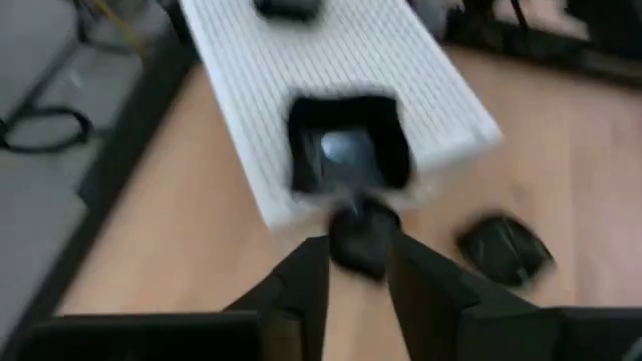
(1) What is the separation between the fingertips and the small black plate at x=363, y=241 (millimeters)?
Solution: 242
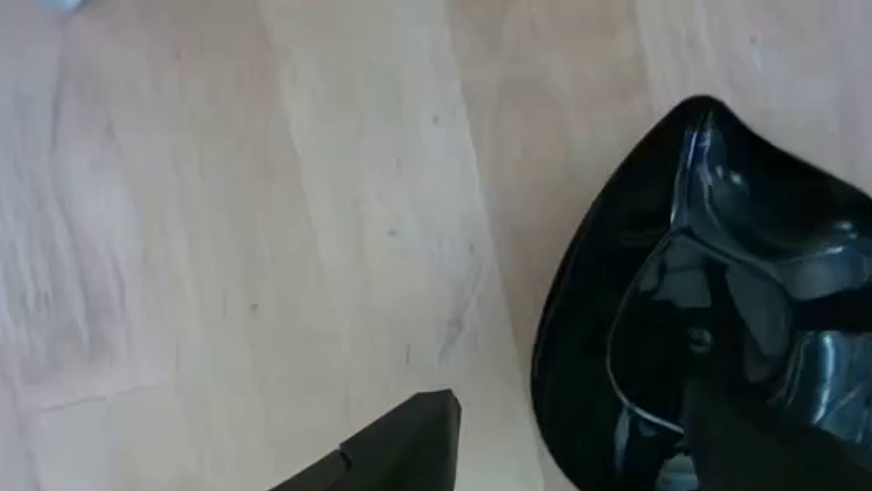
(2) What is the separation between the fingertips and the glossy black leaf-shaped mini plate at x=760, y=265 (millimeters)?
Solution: 50
